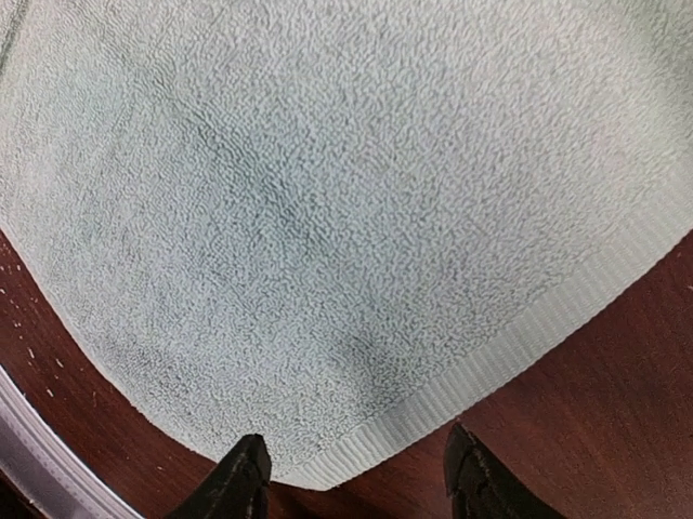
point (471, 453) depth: 0.077m
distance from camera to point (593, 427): 0.108m
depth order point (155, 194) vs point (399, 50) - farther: point (155, 194)
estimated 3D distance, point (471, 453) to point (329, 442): 0.071m
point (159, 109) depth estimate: 0.103m
